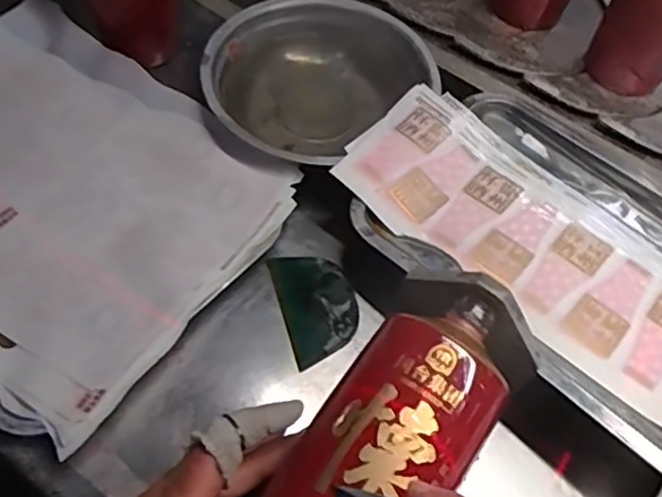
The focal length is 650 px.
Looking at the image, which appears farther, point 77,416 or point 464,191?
point 464,191

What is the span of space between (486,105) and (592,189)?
11.6 centimetres

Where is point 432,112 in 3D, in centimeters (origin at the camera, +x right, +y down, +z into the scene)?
(8.6, -11.5, 55.2)

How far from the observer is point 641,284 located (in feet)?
1.597

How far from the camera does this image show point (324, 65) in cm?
63.8

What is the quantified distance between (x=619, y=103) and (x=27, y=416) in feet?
1.872

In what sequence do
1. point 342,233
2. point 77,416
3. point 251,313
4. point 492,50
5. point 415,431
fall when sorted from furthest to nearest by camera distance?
point 492,50
point 342,233
point 251,313
point 77,416
point 415,431

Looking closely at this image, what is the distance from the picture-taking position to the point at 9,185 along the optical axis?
0.533m

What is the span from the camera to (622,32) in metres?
0.609

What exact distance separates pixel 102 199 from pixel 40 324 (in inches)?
4.68

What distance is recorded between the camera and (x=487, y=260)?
48.4 centimetres

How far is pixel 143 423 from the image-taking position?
447mm

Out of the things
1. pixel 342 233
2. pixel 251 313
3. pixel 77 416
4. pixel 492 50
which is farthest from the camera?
pixel 492 50

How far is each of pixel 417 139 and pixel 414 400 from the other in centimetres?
26.7

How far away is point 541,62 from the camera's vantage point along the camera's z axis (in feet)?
2.132

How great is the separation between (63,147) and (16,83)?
0.284ft

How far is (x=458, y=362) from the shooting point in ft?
1.107

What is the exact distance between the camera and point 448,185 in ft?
1.712

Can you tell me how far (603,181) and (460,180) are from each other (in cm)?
12.3

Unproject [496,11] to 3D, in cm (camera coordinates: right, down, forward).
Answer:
(17.5, -25.1, 69.1)

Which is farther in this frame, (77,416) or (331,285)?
(331,285)

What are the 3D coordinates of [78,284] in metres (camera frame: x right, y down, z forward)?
(-0.192, 0.028, 0.488)

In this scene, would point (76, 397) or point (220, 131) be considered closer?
point (76, 397)
